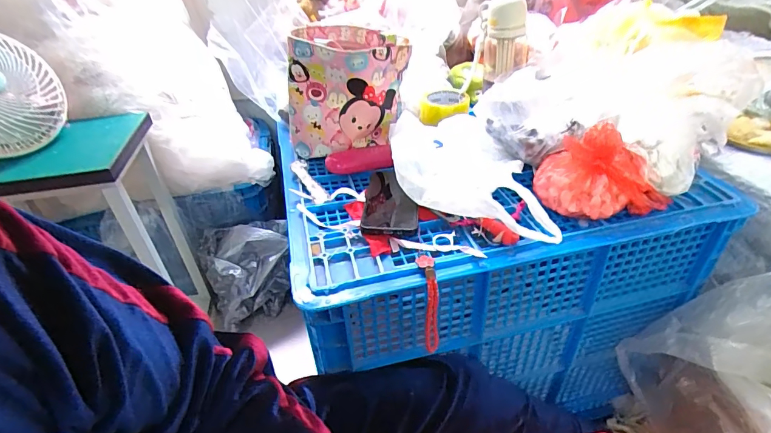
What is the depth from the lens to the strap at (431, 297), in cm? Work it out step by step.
Edge pixels: (424, 253), (435, 351)
Physical size across the line of sight ≈ 12.6 cm
Size in the image = √((435 - 424)² + (351 - 253)²) = 99 px
Focal length ≈ 420 px
Distance = focal length × physical size / size in the image = 420 × 12.6 / 99 = 53.5 cm
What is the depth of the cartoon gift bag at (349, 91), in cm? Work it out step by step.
Edge pixels: (322, 25), (322, 157)
Physical size across the line of sight ≈ 24.2 cm
Size in the image = 157 - 25 = 132 px
Distance = focal length × physical size / size in the image = 420 × 24.2 / 132 = 77.0 cm
